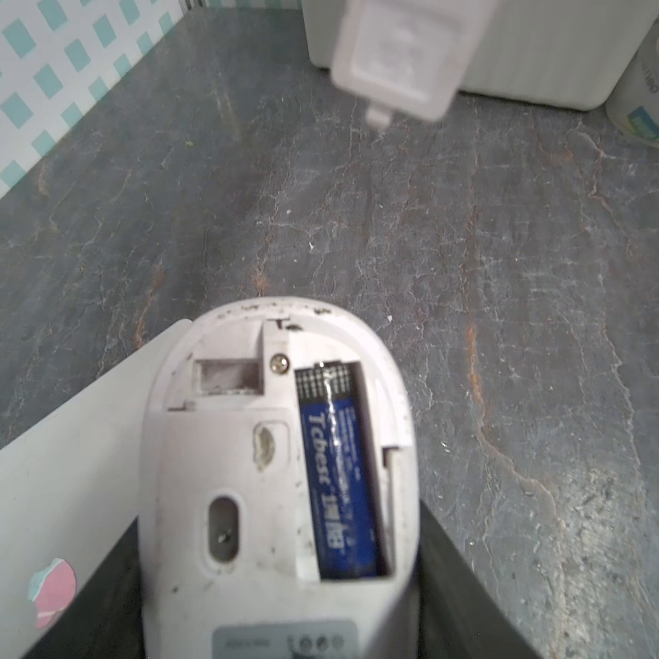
Query: How wide is the blue battery, so I know how far to open the claw?
Result: approx. 12 millimetres
Query: What is the distance between the blue battery near (x=342, y=474) and the white mouse near (x=276, y=456), measured point to point?
Result: approx. 13 millimetres
